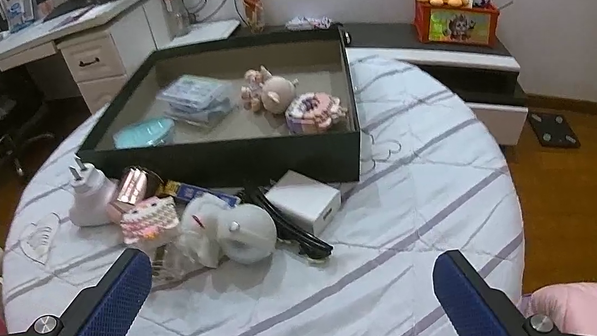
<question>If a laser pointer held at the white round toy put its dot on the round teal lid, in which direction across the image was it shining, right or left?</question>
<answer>left</answer>
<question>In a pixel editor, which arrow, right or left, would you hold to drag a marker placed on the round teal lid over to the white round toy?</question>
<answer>right</answer>
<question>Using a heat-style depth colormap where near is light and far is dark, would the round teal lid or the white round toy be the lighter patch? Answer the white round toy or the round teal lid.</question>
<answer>the white round toy</answer>
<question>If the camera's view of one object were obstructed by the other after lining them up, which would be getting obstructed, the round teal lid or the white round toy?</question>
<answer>the round teal lid</answer>
